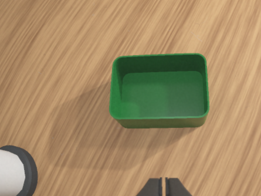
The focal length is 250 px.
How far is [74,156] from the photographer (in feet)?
1.137

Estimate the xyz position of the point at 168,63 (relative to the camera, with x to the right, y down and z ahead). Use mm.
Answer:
(50, -46, 329)

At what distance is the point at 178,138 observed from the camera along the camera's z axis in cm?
32.5

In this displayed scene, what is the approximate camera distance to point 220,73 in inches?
13.45

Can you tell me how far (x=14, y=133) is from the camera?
379mm

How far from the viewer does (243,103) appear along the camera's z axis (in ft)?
1.054

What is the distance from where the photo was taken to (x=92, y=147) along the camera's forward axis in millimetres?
345

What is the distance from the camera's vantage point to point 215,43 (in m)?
0.358

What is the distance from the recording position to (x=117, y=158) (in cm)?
33.3

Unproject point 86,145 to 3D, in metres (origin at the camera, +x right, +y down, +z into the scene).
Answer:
(-0.062, 0.066, 0.348)
